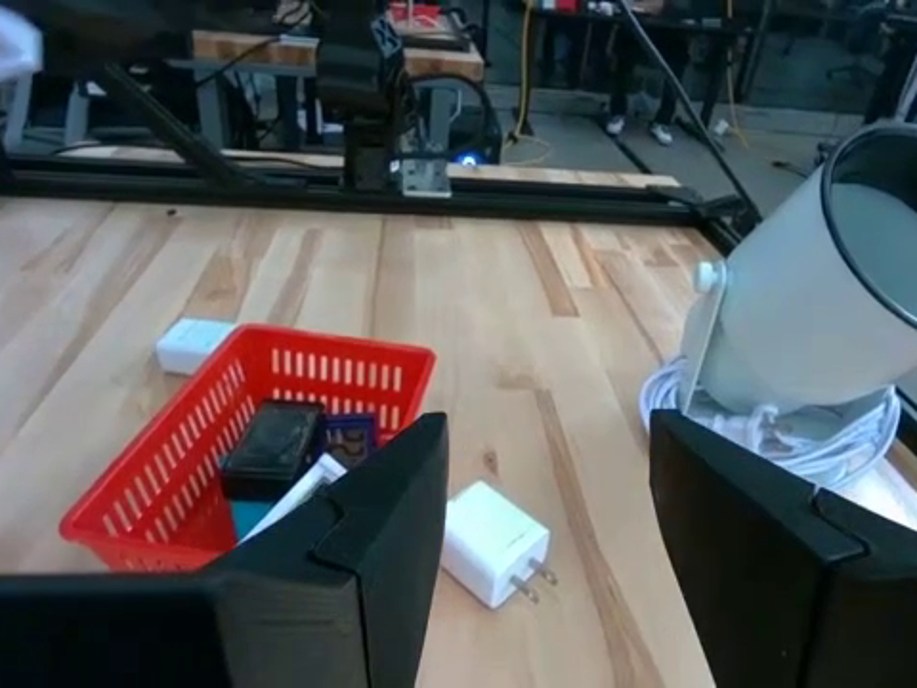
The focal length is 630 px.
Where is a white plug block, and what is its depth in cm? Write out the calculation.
Pixel: (193, 337)
Endpoints: (164, 368), (211, 321)
Size in pixels = sqrt((211 - 164)^2 + (368 - 321)^2) = 66 px
Real size: about 4.1 cm
Distance = focal length * real size / size in pixels = 630 * 4.1 / 66 = 39.1 cm
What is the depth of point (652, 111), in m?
4.234
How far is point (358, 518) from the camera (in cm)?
6.9
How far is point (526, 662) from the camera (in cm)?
26.1
